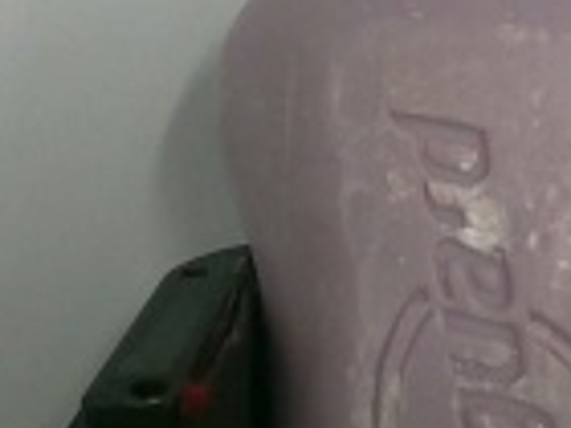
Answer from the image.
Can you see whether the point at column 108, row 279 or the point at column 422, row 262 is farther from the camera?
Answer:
the point at column 108, row 279
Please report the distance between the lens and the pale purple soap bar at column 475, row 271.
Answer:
about 0.074 metres
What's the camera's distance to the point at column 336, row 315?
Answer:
about 0.077 metres
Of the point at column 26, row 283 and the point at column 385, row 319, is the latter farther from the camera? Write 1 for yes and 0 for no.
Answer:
0
